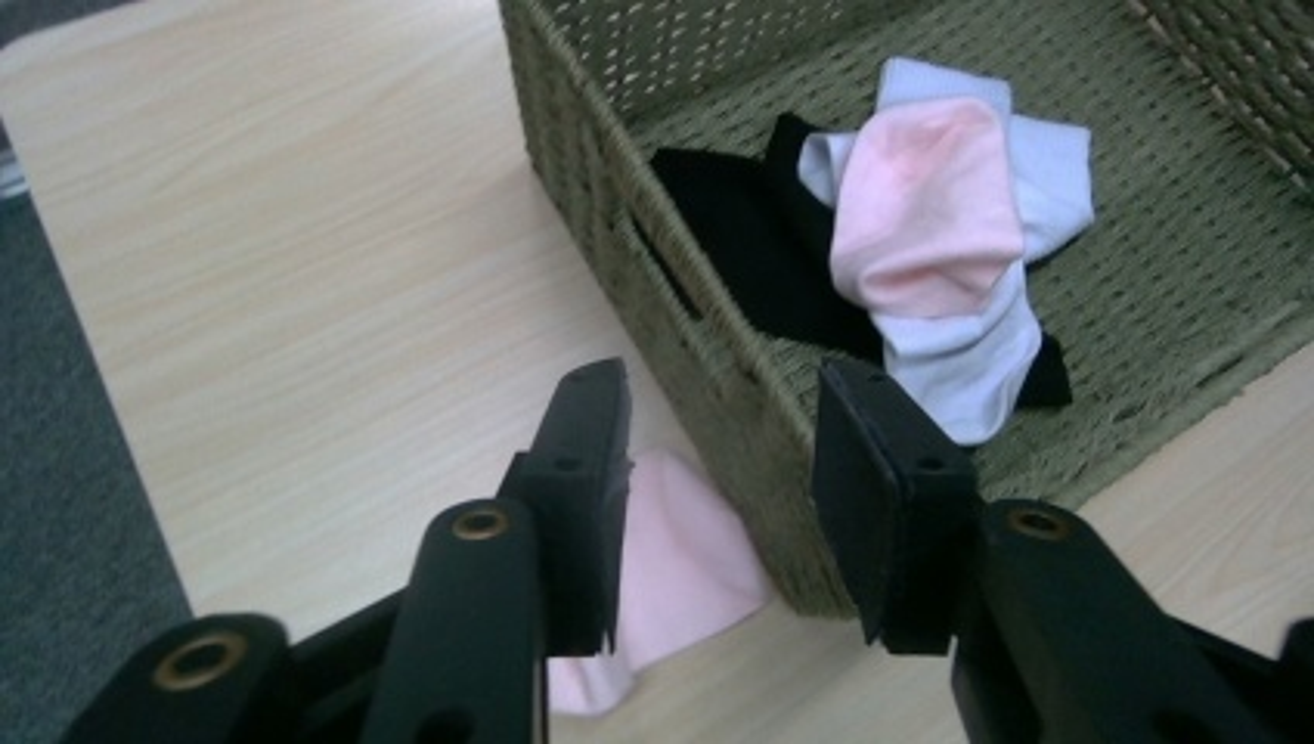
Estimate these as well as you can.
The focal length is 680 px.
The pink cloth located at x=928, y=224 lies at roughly 27.5 centimetres from the camera.
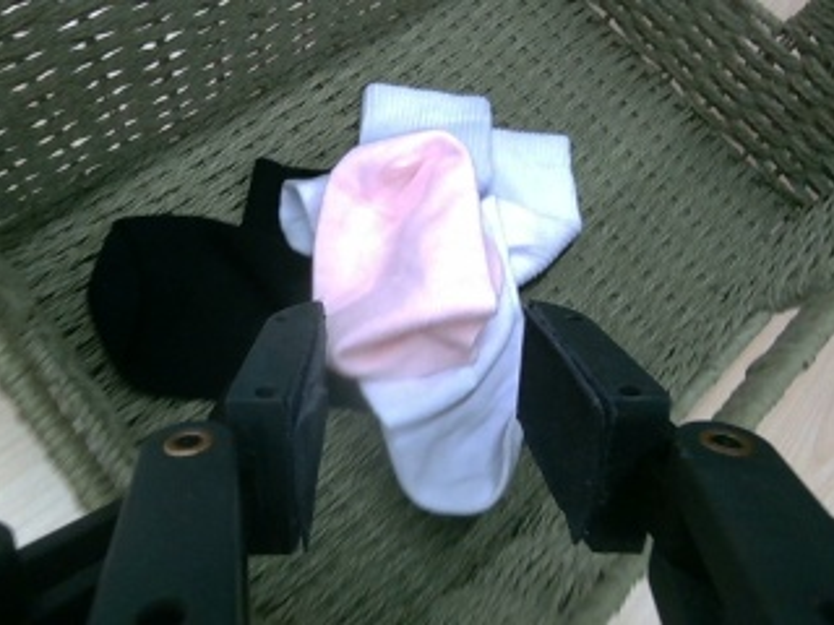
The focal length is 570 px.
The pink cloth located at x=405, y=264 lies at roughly 21.9 centimetres from the camera.
